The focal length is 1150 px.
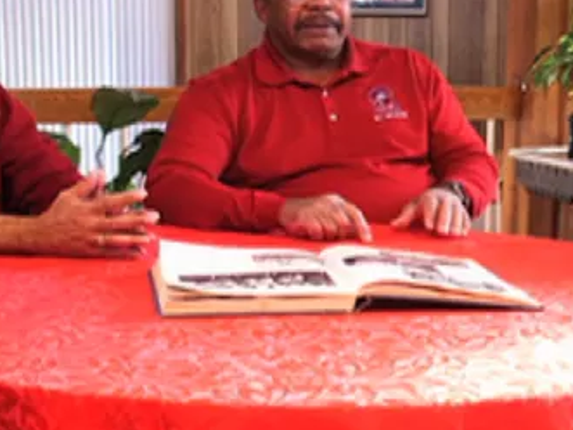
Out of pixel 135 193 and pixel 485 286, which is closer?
pixel 485 286

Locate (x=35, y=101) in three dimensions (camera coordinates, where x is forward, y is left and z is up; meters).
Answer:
(3.65, 0.78, 0.35)

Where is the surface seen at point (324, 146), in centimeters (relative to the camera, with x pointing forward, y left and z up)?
(241, -8, 14)

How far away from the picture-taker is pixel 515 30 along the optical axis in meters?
4.05

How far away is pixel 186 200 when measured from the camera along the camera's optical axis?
227 centimetres

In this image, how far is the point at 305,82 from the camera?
8.03 feet

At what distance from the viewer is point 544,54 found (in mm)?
3737

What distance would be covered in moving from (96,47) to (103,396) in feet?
21.4

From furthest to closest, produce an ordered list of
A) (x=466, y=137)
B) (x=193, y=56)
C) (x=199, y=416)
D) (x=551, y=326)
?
1. (x=193, y=56)
2. (x=466, y=137)
3. (x=551, y=326)
4. (x=199, y=416)

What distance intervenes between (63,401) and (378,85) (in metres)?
1.51

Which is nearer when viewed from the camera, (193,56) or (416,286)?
(416,286)

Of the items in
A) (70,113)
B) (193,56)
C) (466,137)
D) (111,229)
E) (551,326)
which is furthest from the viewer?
(193,56)

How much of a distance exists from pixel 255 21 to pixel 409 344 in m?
6.33

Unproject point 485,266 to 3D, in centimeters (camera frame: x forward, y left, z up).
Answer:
(173, -30, -8)

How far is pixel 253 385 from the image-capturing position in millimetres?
1110

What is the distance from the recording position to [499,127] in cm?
413

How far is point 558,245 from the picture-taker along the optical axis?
6.26 feet

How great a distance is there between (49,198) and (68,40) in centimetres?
519

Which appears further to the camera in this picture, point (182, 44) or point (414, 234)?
point (182, 44)

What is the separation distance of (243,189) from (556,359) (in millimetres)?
1195

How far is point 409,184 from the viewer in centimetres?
242

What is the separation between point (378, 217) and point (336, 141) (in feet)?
0.60

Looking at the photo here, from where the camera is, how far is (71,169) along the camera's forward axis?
7.87 ft
